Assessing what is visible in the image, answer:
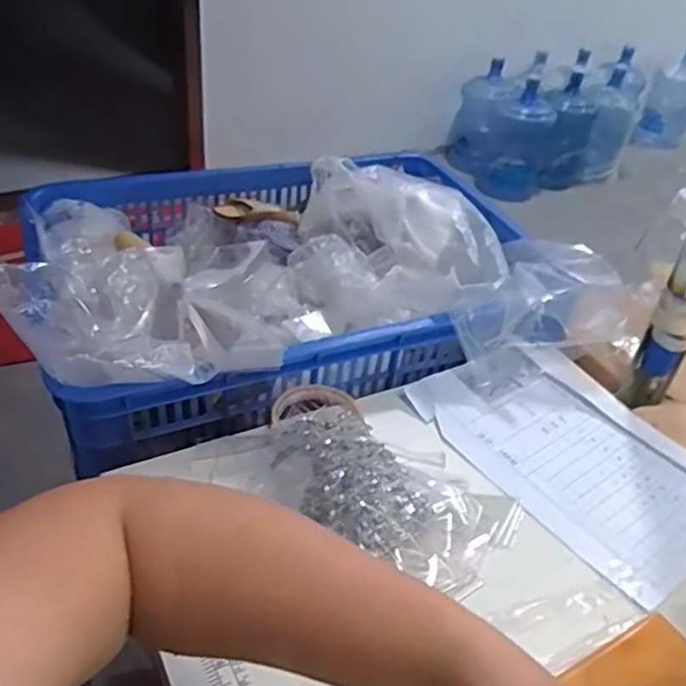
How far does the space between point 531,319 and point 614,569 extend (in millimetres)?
279

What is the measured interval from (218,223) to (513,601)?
622 millimetres

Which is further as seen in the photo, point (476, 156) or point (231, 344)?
point (476, 156)

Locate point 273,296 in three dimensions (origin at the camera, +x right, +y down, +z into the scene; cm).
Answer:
(-7.7, -5.2, 74.5)

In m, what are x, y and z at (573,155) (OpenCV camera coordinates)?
(0.930, -0.757, 2.731)

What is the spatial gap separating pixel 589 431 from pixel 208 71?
2378mm

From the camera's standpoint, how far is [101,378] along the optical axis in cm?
57.2

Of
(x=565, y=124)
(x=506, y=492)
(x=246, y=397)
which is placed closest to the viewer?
(x=506, y=492)

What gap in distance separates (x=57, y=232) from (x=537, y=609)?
26.49 inches

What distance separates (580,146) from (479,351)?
2.286 m

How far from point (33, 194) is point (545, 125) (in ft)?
7.168

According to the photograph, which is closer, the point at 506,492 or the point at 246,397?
the point at 506,492

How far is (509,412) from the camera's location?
0.703 meters

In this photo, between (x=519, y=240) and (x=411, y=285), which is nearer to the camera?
(x=411, y=285)

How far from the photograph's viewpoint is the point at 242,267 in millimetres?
783

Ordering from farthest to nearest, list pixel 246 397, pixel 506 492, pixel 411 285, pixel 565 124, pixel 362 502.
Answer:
pixel 565 124, pixel 411 285, pixel 246 397, pixel 506 492, pixel 362 502

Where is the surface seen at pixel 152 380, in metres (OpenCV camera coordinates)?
(-0.168, 0.033, 0.588)

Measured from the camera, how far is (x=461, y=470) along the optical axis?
24.49 inches

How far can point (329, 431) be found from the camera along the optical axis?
548 mm

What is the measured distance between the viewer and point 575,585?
1.779ft

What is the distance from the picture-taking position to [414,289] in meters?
0.761

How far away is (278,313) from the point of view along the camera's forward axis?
760 mm

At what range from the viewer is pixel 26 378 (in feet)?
5.609
